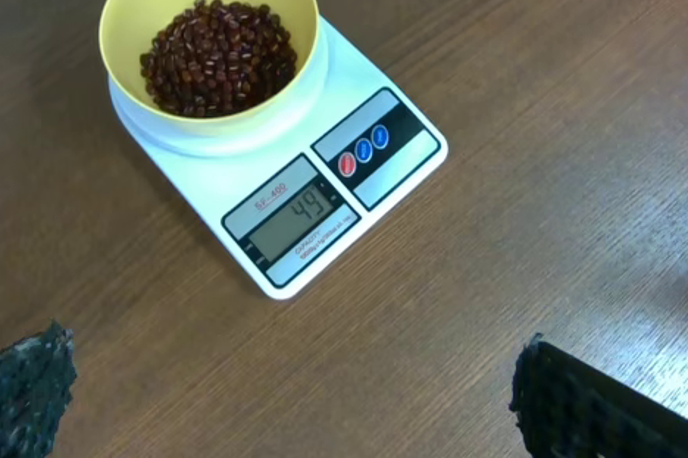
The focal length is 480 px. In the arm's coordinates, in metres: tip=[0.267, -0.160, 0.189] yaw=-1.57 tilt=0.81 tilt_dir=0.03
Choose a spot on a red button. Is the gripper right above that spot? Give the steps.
Red button: pixel (347, 163)
Where the gripper would land: (305, 367)
Error right in the picture: about 0.026 m
Error up in the picture: about 0.121 m
Picture right, in the arm's axes = (cos(yaw), sin(yaw)) = (cos(-1.57), sin(-1.57)) = (0.001, -1.000)
Picture up, in the arm's axes = (-sin(yaw), cos(yaw)) = (1.000, 0.001)
Move = error right * picture right + error up * picture up = 0.026 * (0.001, -1.000) + 0.121 * (1.000, 0.001) = (0.121, -0.026) m
New position = tip + move = (0.267, -0.160) + (0.121, -0.026) = (0.388, -0.186) m
Length of the move = sqrt(0.121^2 + (-0.026)^2) = 0.124 m
Lined up (within 0.02 m)? 0.124 >= 0.02, so no
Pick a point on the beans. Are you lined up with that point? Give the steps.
Beans: pixel (216, 57)
Where the gripper would land: (305, 367)
Error right in the picture: about -0.055 m
Error up in the picture: about 0.175 m
Picture right, in the arm's axes = (cos(yaw), sin(yaw)) = (cos(-1.57), sin(-1.57)) = (0.001, -1.000)
Picture up, in the arm's axes = (-sin(yaw), cos(yaw)) = (1.000, 0.001)
Move = error right * picture right + error up * picture up = -0.055 * (0.001, -1.000) + 0.175 * (1.000, 0.001) = (0.175, 0.055) m
New position = tip + move = (0.267, -0.160) + (0.175, 0.055) = (0.442, -0.105) m
Length of the move = sqrt(0.175^2 + 0.055^2) = 0.183 m
Lined up (within 0.02 m)? 0.183 >= 0.02, so no
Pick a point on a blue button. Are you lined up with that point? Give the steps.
Blue button: pixel (377, 138)
Where the gripper would land: (305, 367)
Error right in the picture: about 0.045 m
Error up in the picture: about 0.139 m
Picture right, in the arm's axes = (cos(yaw), sin(yaw)) = (cos(-1.57), sin(-1.57)) = (0.001, -1.000)
Picture up, in the arm's axes = (-sin(yaw), cos(yaw)) = (1.000, 0.001)
Move = error right * picture right + error up * picture up = 0.045 * (0.001, -1.000) + 0.139 * (1.000, 0.001) = (0.139, -0.045) m
New position = tip + move = (0.267, -0.160) + (0.139, -0.045) = (0.406, -0.205) m
Length of the move = sqrt(0.139^2 + (-0.045)^2) = 0.146 m
Lined up (within 0.02 m)? 0.146 >= 0.02, so no
